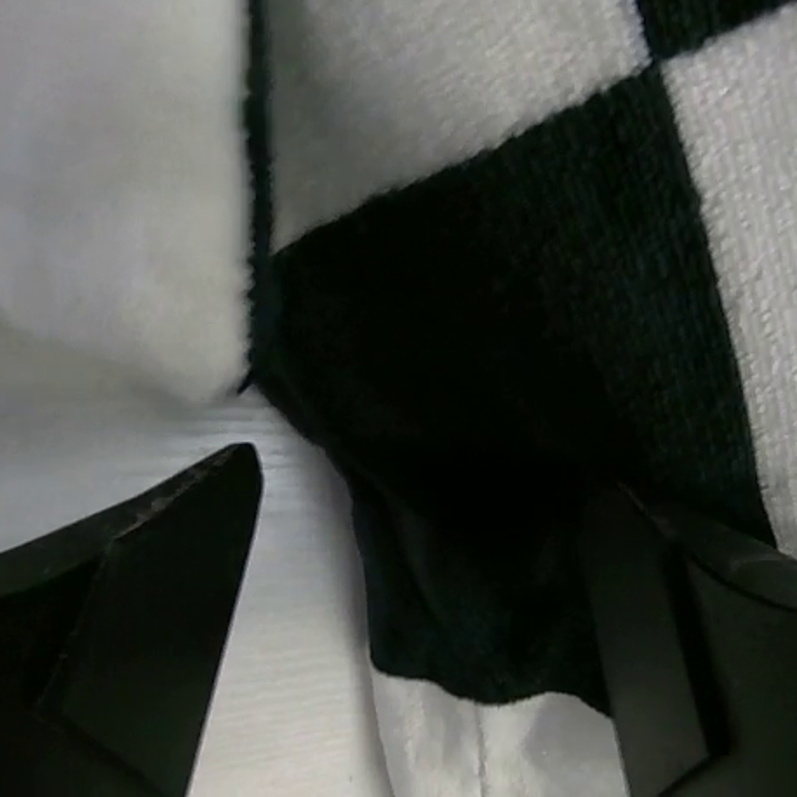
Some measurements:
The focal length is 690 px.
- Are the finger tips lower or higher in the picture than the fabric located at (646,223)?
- Lower
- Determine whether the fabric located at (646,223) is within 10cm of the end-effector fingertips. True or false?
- True
